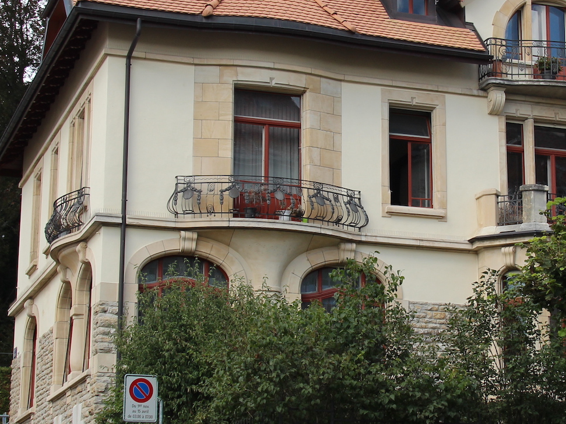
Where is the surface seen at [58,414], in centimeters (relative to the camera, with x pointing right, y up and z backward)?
(-490, -445, -2992)

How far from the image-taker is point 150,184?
2633 centimetres

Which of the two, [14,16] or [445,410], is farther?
[14,16]

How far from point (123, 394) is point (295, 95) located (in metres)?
8.59

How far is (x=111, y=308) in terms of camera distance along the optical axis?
25717mm

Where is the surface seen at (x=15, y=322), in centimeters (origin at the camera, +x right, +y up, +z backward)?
(-747, -309, -3834)

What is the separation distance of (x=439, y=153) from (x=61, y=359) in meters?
9.65

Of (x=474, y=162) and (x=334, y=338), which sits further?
(x=474, y=162)

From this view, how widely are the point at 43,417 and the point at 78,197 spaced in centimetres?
685

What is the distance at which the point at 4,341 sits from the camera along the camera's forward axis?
42.7m

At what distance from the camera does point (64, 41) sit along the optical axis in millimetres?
28062

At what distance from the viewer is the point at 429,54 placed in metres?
28.1

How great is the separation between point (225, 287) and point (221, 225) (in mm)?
1384

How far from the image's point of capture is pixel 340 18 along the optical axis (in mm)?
27455

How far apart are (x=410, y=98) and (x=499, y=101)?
197cm

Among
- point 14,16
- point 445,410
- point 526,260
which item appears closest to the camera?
point 445,410

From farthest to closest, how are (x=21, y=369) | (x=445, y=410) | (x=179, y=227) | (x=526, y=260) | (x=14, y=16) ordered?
(x=14, y=16)
(x=21, y=369)
(x=179, y=227)
(x=526, y=260)
(x=445, y=410)

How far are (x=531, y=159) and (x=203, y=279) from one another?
27.5 feet

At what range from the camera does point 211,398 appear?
67.4ft

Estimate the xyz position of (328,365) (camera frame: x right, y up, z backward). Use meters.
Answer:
(0.58, -1.94, -16.95)

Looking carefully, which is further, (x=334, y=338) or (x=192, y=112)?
(x=192, y=112)

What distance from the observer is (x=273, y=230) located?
2572cm

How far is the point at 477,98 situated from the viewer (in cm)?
2886
